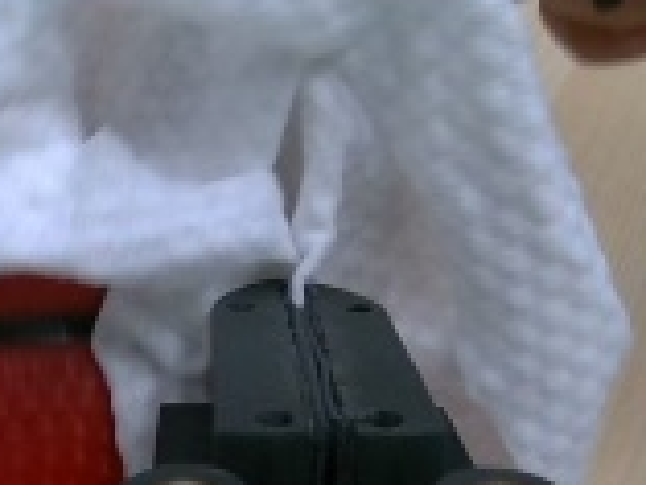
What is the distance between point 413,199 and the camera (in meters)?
0.11

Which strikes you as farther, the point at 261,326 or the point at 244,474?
the point at 261,326

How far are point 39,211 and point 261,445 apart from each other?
0.129 feet

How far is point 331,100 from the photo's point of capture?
102mm

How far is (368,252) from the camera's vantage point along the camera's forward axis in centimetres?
12.0

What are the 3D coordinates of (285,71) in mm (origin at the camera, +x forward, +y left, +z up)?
(97, 4, 18)

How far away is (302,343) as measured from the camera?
97 mm

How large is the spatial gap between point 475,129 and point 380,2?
17 millimetres

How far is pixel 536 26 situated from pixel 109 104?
0.31 meters

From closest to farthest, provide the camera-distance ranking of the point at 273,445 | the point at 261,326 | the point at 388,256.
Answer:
the point at 273,445, the point at 261,326, the point at 388,256

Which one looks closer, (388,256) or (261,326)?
(261,326)

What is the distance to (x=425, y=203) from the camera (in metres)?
0.11

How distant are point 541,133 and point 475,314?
0.071ft

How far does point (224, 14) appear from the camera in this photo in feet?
0.30

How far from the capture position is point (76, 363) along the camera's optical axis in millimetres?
97

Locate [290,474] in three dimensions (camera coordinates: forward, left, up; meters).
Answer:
(0.077, 0.003, -0.020)

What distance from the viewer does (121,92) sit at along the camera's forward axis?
0.329ft
